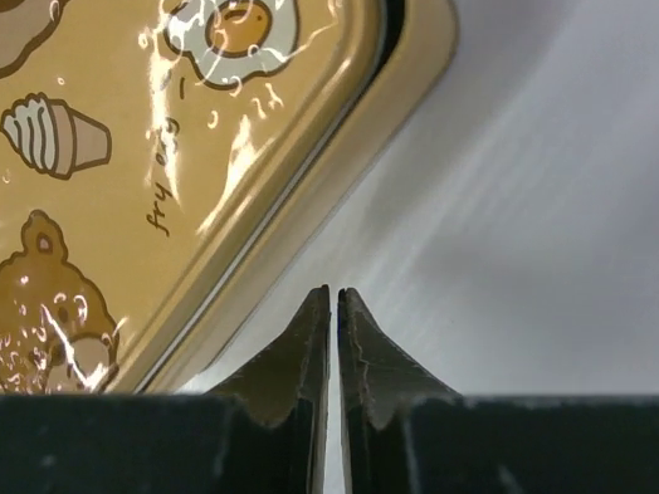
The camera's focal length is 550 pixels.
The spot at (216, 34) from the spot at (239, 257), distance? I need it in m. Approximately 0.052 m.
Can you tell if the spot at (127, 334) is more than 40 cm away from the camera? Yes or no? No.
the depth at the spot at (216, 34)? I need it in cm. Approximately 11.7 cm.
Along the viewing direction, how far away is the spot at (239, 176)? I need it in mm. Approximately 122 mm.
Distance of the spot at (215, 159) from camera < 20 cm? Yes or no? Yes.
